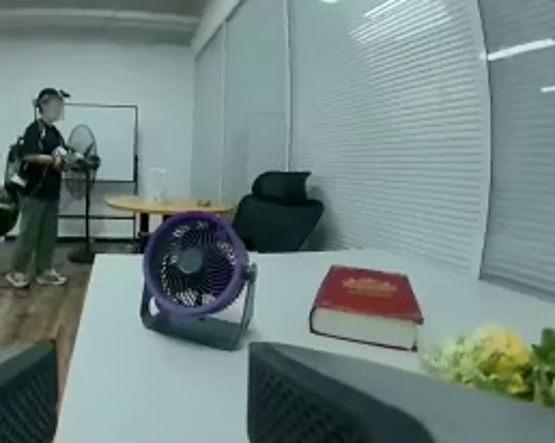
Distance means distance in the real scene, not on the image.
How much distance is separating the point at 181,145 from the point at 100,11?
72.28 inches

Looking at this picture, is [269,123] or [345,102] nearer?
[345,102]

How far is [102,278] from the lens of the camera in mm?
662

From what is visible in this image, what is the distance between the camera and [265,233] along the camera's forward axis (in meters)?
1.62

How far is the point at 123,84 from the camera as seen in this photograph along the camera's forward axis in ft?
11.05

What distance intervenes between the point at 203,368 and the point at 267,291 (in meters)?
0.34

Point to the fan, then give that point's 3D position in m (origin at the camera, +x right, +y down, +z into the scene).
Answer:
[194, 267], at (-0.113, 0.067, 0.454)

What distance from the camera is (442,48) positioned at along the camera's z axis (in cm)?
100.7

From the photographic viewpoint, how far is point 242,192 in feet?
8.13

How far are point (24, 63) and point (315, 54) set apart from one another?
3.46m

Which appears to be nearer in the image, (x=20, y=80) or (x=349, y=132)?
(x=349, y=132)

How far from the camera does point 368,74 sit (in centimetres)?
130.6

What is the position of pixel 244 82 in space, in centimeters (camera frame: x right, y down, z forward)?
(-20.6, -104.5, 237.9)

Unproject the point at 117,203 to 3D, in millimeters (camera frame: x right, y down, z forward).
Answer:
(-1133, -119, 2153)

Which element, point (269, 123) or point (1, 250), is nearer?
point (269, 123)

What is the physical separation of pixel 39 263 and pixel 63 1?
3.12 meters

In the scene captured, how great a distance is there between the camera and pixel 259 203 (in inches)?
68.96

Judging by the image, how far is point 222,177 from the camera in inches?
111.34
